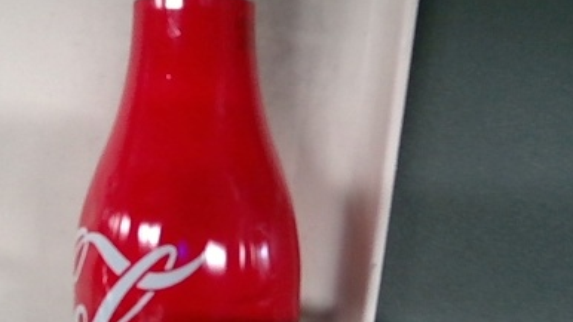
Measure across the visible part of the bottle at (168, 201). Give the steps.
Actual size: about 4.7 cm
Opposite edges: (85, 201), (290, 201)
Apparent size = 290 - 85 = 205 px
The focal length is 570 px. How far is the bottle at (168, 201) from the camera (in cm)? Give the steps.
Depth = focal length * actual size / apparent size = 570 * 4.7 / 205 = 13.1 cm
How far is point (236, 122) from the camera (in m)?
0.125
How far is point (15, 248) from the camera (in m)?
0.174
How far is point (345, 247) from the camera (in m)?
0.166
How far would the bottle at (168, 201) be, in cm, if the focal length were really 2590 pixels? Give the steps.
Depth = focal length * actual size / apparent size = 2590 * 4.7 / 205 = 59.4 cm
